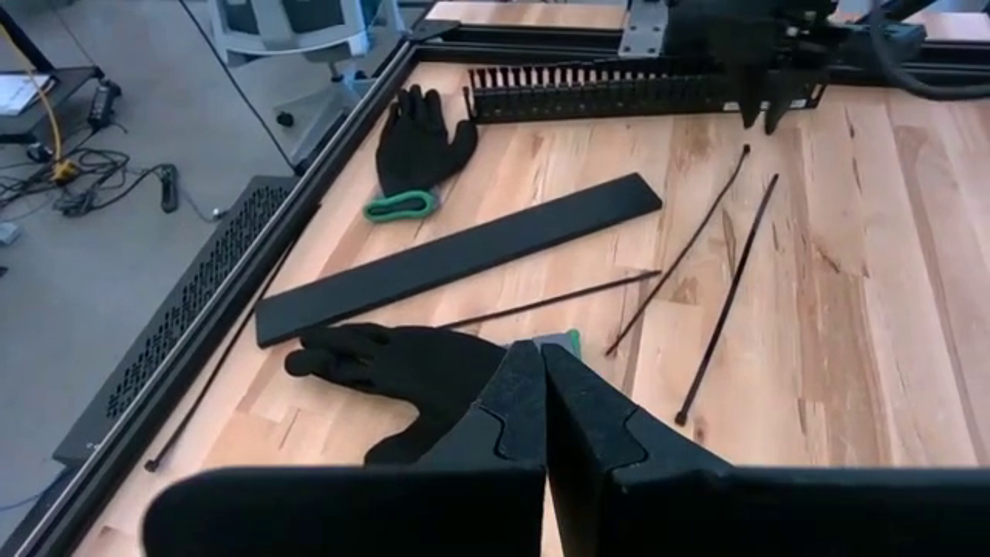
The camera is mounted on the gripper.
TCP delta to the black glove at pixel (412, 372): left 3.1in; down 5.5in; forward 9.6in
